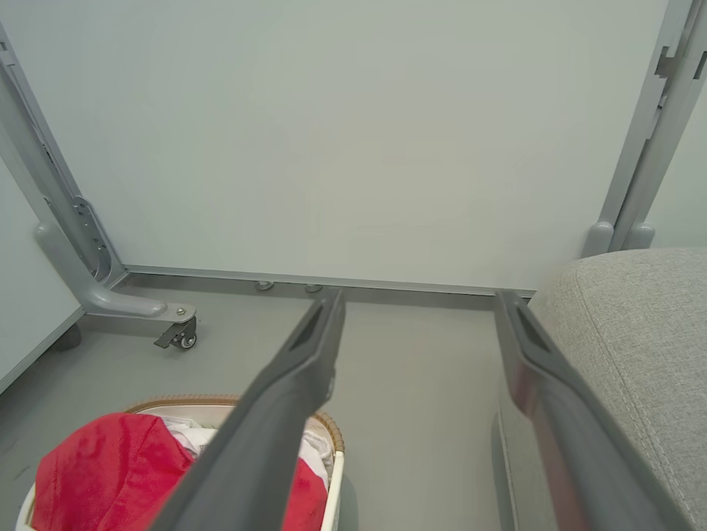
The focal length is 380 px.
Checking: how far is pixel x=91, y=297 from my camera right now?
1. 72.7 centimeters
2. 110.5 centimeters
1.
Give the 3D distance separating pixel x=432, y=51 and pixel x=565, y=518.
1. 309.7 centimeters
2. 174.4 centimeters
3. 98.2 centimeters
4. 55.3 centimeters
4.
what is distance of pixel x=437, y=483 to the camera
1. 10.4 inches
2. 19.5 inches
2.
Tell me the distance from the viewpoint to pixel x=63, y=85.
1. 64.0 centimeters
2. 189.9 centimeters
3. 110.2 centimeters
1.
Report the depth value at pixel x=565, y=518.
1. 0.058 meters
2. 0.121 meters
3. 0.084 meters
1.
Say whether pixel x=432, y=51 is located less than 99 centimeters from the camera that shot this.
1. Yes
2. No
1.
